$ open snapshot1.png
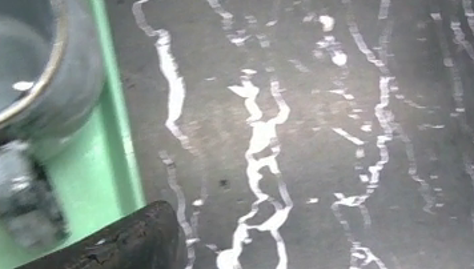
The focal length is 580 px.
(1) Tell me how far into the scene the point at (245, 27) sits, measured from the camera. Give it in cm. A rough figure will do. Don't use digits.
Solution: thirty-two centimetres
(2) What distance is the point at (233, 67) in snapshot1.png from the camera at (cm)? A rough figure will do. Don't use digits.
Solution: thirty-two centimetres
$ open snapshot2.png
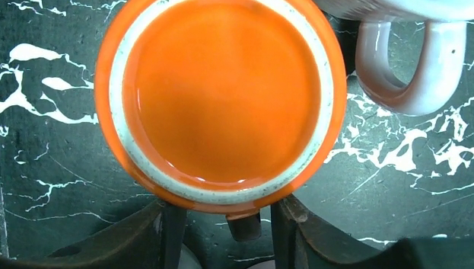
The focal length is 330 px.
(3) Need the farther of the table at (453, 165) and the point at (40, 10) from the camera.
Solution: the table at (453, 165)
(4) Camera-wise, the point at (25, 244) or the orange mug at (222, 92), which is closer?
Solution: the orange mug at (222, 92)
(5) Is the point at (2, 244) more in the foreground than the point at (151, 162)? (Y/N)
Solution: N
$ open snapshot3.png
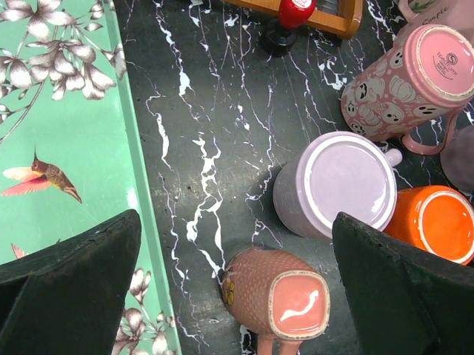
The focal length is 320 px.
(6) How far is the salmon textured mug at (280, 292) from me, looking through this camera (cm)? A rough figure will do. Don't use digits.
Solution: twenty-three centimetres
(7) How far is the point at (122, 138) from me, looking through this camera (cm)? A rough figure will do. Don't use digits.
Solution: thirty-two centimetres
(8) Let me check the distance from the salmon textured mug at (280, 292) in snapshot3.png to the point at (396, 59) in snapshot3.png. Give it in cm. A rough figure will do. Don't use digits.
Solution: twenty-four centimetres
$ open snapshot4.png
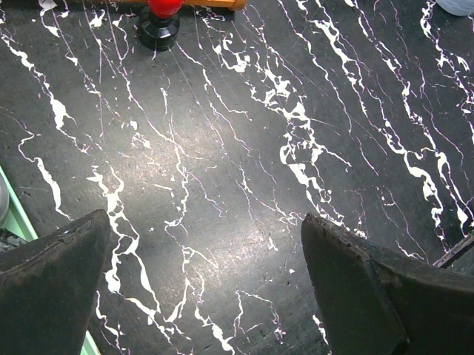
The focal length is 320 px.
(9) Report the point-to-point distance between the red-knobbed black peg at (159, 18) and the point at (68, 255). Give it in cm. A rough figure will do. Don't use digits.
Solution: twenty-five centimetres
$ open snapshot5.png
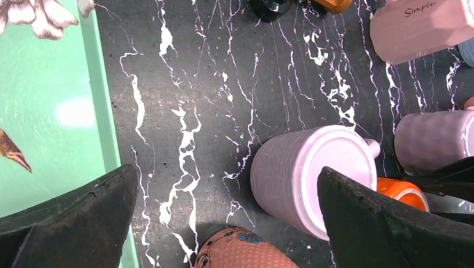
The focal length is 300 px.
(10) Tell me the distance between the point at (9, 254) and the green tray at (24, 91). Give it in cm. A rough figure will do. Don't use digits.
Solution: twenty-one centimetres
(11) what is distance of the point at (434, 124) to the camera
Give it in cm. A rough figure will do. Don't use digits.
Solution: thirty-nine centimetres
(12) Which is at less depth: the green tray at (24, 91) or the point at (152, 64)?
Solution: the green tray at (24, 91)
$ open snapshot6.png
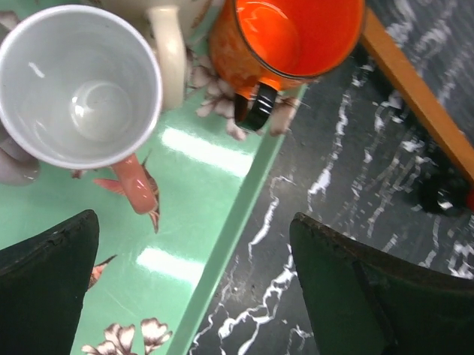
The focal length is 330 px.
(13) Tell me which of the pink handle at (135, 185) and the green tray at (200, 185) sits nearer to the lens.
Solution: the pink handle
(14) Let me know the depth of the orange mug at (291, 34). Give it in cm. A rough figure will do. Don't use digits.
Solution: twenty-eight centimetres
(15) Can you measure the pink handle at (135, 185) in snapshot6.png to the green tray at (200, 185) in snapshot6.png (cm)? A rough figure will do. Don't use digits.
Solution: nine centimetres
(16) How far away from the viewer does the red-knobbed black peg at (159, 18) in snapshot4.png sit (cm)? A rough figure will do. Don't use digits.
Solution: twenty-nine centimetres
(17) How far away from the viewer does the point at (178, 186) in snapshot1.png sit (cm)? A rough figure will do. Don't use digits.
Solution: thirty-one centimetres
